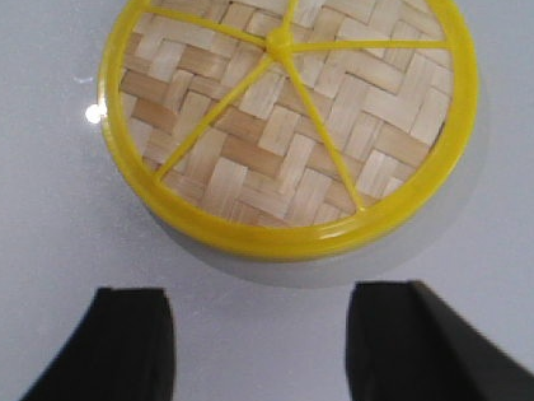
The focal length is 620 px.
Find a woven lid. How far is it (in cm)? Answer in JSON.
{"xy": [287, 73], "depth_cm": 35.0}
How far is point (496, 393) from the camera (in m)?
0.072
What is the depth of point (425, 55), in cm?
36.3
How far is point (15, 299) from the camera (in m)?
0.352
